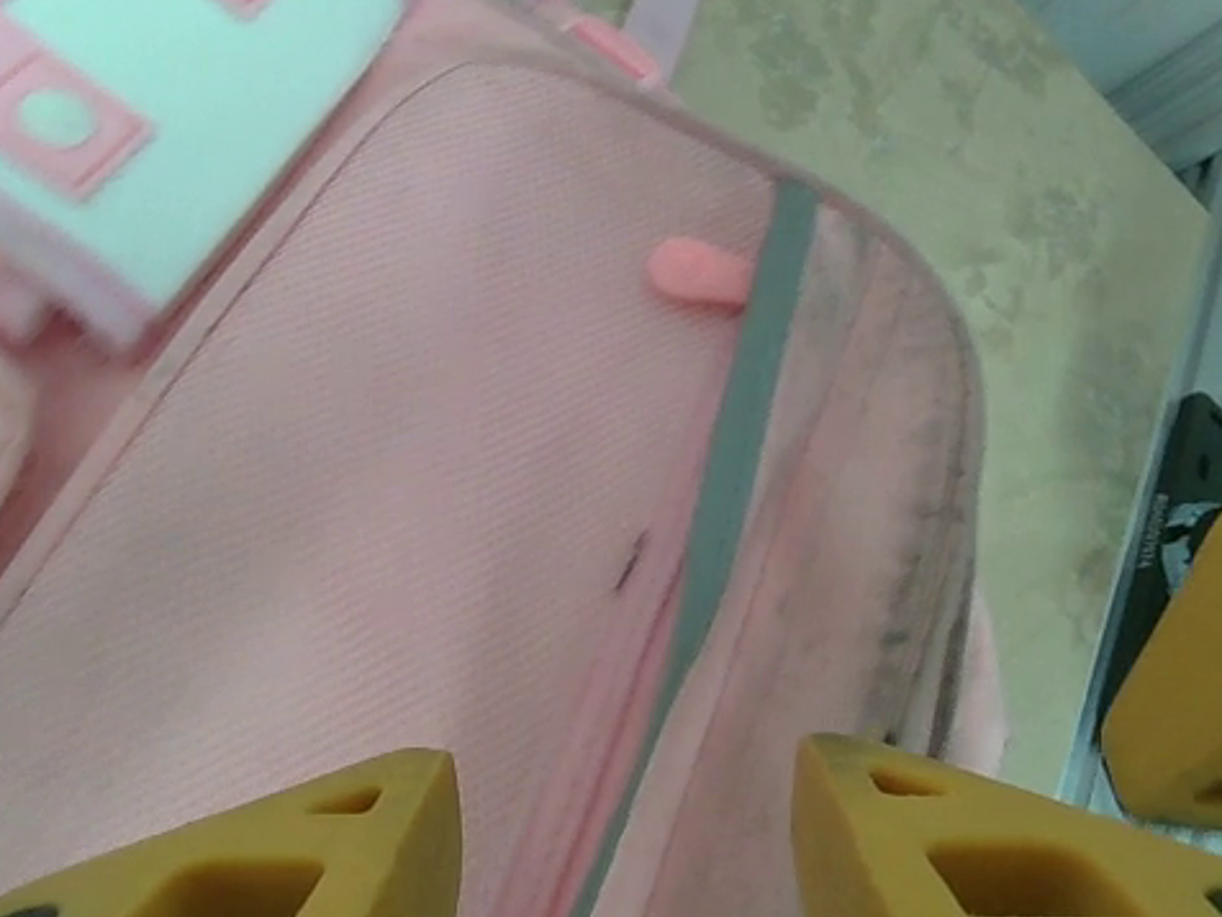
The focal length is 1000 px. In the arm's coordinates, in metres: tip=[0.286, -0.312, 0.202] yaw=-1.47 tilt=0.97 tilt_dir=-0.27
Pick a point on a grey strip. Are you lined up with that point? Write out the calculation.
Grey strip: pixel (735, 450)
Where the gripper would land, going straight down: (346, 815)
Gap right in the image ≈ 0.074 m
Gap up in the image ≈ 0.079 m
Image right, in the arm's axes = (cos(yaw), sin(yaw)) = (cos(-1.47), sin(-1.47)) = (0.101, -0.995)
Image up, in the arm's axes = (-sin(yaw), cos(yaw)) = (0.995, 0.101)
Move = gap right × image right + gap up × image up = 0.074 × (0.101, -0.995) + 0.079 × (0.995, 0.101) = (0.086, -0.066) m
New position = tip + move = (0.286, -0.312) + (0.086, -0.066) = (0.372, -0.378) m
Length of the move = √(0.086² + (-0.066)²) = 0.108 m
Lined up (within 0.02 m)? 0.108 ≥ 0.02, so no
